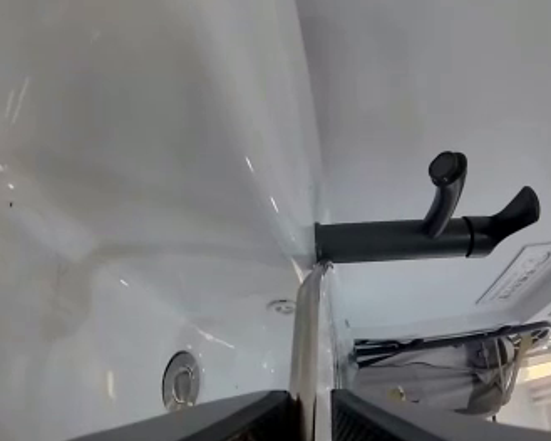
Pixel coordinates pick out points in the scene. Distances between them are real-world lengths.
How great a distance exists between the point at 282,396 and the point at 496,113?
313 millimetres

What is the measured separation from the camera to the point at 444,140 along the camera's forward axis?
9.15 inches

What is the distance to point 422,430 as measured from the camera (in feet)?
0.165

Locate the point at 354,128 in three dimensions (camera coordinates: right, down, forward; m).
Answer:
(0.074, -0.092, 0.238)

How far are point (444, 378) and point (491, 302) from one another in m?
0.415

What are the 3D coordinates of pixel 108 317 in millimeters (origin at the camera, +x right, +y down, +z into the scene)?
(-109, 58, 142)

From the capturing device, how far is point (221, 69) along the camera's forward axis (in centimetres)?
8.8

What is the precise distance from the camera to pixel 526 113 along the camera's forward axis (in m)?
0.189

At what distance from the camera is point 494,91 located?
0.186m

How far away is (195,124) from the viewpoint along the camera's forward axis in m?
0.095

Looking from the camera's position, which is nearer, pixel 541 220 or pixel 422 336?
pixel 541 220

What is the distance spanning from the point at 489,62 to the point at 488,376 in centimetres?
101.2

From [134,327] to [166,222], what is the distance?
0.295 feet

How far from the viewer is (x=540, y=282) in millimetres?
411

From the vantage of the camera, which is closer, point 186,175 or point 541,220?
point 186,175

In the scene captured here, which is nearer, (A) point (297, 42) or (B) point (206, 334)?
(A) point (297, 42)

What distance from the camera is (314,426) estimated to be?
3.24 inches
